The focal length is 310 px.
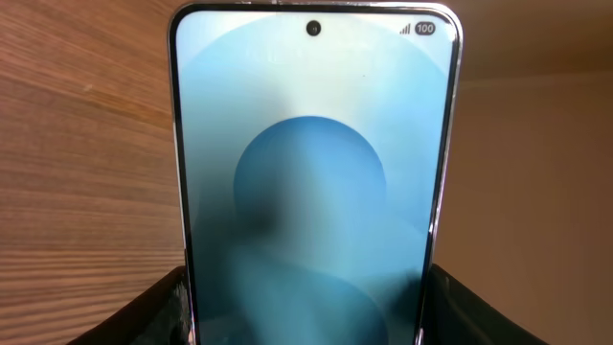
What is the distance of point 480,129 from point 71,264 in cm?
90.7

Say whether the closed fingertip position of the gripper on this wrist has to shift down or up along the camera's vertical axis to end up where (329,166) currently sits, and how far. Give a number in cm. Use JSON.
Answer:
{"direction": "up", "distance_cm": 3.6}

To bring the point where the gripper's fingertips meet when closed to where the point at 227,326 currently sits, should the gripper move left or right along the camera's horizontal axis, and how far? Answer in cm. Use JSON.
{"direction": "left", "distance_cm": 2.3}

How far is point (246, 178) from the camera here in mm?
81

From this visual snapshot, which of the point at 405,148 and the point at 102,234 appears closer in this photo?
the point at 405,148

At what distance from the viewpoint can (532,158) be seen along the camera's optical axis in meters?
0.757

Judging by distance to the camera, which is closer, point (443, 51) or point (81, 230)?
point (443, 51)

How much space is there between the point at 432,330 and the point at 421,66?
0.229ft

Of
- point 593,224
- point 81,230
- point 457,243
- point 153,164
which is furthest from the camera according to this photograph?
point 457,243

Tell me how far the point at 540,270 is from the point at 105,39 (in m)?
0.900

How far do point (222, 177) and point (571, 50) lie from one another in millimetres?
890

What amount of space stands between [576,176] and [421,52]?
33.78 inches

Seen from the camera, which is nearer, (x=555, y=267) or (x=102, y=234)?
(x=102, y=234)

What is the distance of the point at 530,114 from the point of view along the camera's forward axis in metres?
0.780

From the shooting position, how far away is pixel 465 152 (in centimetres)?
84.8

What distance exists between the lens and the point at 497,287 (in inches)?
29.38

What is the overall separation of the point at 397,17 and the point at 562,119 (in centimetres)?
89.3

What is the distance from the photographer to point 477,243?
0.785m

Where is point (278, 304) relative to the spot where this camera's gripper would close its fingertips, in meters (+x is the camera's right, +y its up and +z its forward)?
(-0.008, -0.004, -0.005)

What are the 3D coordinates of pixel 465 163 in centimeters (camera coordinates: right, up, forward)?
(43.0, 2.7, 84.1)

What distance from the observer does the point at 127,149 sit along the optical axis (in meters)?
0.285

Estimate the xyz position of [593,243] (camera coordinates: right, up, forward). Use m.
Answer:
(0.616, -0.152, 0.663)

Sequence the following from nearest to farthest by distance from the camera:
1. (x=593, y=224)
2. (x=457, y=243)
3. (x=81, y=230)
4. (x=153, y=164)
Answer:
1. (x=81, y=230)
2. (x=153, y=164)
3. (x=593, y=224)
4. (x=457, y=243)

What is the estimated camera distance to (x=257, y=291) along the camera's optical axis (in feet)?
0.291

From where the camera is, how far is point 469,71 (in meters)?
0.841

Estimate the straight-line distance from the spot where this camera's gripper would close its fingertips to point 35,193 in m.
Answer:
0.252

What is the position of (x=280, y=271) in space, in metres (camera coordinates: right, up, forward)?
(-0.008, -0.028, 0.087)
